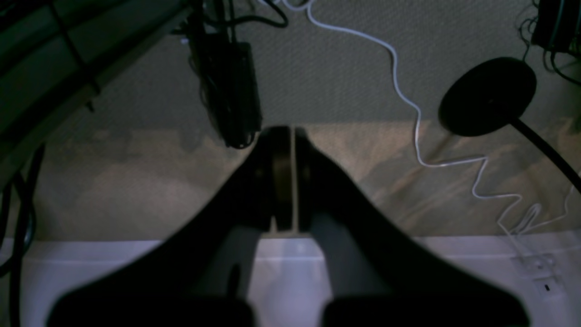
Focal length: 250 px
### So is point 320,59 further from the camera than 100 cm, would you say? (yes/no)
No

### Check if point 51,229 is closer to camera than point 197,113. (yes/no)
No

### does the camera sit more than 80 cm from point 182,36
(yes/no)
No

